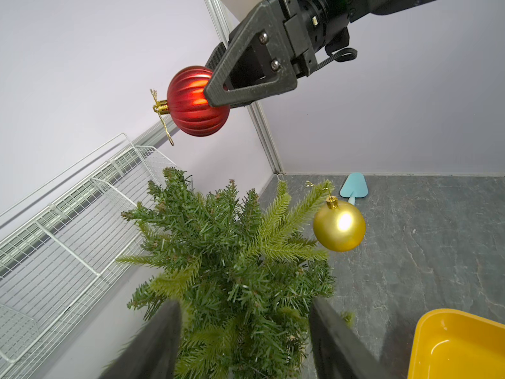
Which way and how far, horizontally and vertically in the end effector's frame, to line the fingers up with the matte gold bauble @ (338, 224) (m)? The in-plane displacement from the gripper axis to the matte gold bauble @ (338, 224) amounts to 0.111 m to the right and 0.056 m down.
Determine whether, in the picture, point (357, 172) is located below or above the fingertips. In the picture, point (357, 172) is above the fingertips.
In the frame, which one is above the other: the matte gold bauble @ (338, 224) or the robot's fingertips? The matte gold bauble @ (338, 224) appears above the robot's fingertips in the frame.
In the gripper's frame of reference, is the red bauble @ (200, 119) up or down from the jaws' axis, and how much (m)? The TCP, moving up or down in the end effector's frame to center on the red bauble @ (200, 119), needs to go 0.056 m up.
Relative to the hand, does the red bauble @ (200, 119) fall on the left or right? Confirmed: left.
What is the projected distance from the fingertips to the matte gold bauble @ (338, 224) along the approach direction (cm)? The matte gold bauble @ (338, 224) is 13.9 cm ahead.
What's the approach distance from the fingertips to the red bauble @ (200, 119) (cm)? Estimated 12.2 cm.
